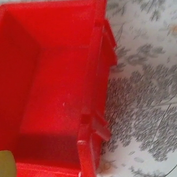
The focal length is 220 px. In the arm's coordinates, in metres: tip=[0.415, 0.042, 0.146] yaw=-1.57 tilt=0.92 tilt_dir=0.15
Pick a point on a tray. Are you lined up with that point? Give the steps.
Tray: pixel (47, 175)
Where the gripper would land if lowered vertically: (143, 173)
Gap right in the picture ≈ -0.080 m
Gap up in the picture ≈ -0.001 m
Picture right, in the arm's axes = (cos(yaw), sin(yaw)) = (cos(-1.57), sin(-1.57)) = (0.001, -1.000)
Picture up, in the arm's axes = (-sin(yaw), cos(yaw)) = (1.000, 0.001)
Move = gap right * picture right + gap up * picture up = -0.080 * (0.001, -1.000) + (-0.001) * (1.000, 0.001) = (-0.001, 0.080) m
Target = tip + move = (0.415, 0.042) + (-0.001, 0.080) = (0.414, 0.122) m
Distance to move = sqrt((-0.001)^2 + 0.080^2) = 0.080 m
Lined up (within 0.02 m)? 0.080 >= 0.02, so no
